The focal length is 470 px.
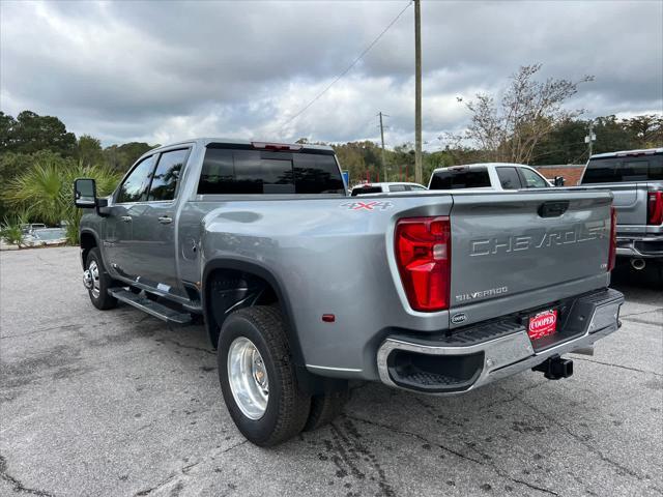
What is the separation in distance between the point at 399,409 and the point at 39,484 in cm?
217

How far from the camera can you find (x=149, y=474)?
259cm

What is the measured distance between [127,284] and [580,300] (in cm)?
445

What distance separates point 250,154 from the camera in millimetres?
4145

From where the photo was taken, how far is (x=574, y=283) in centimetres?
277

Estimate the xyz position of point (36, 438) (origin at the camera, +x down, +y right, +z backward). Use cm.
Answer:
(120, -186, -300)

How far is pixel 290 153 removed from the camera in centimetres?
439

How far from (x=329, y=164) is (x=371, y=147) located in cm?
6961

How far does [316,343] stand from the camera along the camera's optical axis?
2.36 metres

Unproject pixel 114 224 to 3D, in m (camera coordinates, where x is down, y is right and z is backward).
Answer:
(-0.26, -2.32, -5.07)

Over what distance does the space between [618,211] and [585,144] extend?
49.0 metres

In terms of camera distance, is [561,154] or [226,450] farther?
[561,154]

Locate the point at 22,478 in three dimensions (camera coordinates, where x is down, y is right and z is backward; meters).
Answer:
(1.25, -1.68, -2.58)

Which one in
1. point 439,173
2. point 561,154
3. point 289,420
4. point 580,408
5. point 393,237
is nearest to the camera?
point 393,237

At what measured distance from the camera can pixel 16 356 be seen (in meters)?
4.58

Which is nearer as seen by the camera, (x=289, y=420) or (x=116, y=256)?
(x=289, y=420)

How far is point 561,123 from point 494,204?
21.0m

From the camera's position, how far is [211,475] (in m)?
2.57

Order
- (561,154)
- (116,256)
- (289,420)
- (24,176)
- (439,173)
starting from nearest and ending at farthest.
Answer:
(289,420) → (116,256) → (439,173) → (24,176) → (561,154)

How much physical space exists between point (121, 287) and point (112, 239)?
855mm

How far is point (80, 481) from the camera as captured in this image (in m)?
2.53

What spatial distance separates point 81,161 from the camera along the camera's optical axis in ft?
50.0
